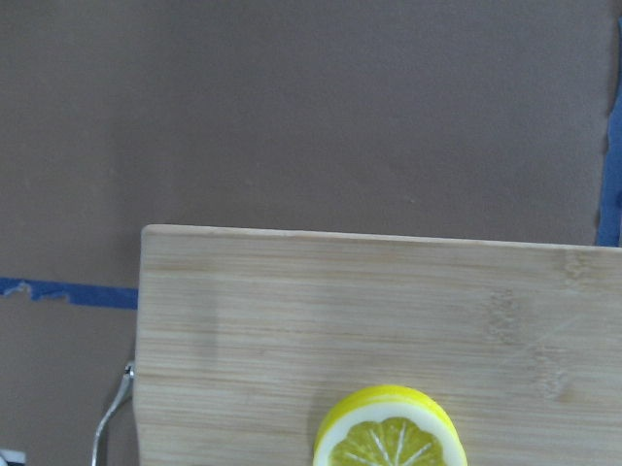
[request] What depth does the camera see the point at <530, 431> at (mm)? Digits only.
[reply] 190
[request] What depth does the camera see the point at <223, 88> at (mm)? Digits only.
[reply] 212
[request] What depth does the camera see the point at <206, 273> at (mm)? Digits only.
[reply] 199
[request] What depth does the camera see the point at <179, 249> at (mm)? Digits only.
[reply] 200
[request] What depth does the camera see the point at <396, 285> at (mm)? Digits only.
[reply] 193
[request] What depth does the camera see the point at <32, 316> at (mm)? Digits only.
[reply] 220
